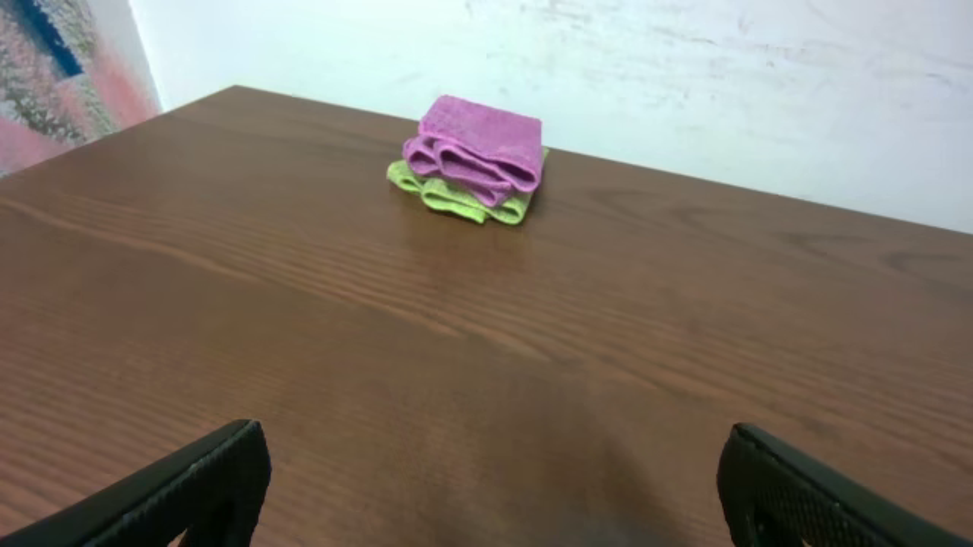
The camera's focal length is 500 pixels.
In this wrist-cam shot, is the purple cloth at pixel (478, 149) on the left or the right side of the fingers? Format: JSON
Answer:
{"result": "left"}
What left-right shift would put the TCP in line with the yellow-green cloth at pixel (444, 196) (inches)? Format: JSON Count right as positive.
Answer:
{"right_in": -1.6}
Along the tool's pointing axis, how far past the tip is the purple cloth at pixel (478, 149) (inches)? Format: JSON
Answer:
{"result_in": 13.8}
How far is the yellow-green cloth at pixel (444, 196) from me, looking through this camera (inches)? Format: JSON
Answer:
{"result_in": 17.4}
